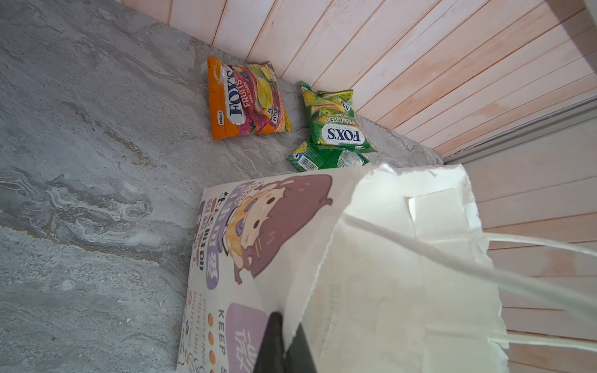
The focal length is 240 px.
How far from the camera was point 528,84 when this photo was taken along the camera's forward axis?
55.3cm

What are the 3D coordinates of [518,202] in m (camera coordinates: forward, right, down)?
(0.680, 0.579, 0.041)

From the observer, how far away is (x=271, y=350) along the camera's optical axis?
0.234 feet

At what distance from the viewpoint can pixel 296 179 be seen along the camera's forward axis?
142mm

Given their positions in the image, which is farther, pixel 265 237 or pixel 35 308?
pixel 35 308

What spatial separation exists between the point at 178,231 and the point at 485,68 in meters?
0.633

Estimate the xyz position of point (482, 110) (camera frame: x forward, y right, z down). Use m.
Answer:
(0.627, 0.450, -0.174)

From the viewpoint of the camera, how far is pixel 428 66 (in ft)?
1.632

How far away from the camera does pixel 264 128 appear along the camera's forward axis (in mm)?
414

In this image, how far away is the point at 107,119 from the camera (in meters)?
0.301

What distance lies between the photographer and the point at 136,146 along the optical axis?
1.023 ft

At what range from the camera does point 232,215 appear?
17.1cm

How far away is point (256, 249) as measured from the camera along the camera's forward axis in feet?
0.392

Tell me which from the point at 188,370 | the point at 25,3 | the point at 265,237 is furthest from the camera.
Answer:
the point at 25,3

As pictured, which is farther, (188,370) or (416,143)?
(416,143)

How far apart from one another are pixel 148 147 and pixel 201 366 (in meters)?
0.264

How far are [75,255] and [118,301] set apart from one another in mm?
66

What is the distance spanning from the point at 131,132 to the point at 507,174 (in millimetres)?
894

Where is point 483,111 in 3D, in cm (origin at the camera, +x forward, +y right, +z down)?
(62.7, 45.3, -17.4)

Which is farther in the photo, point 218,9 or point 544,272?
point 544,272

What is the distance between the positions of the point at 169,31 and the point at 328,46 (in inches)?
10.74

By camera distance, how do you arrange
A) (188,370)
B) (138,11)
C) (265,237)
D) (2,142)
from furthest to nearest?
(138,11) → (2,142) → (188,370) → (265,237)

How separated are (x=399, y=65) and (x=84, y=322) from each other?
61.0 centimetres
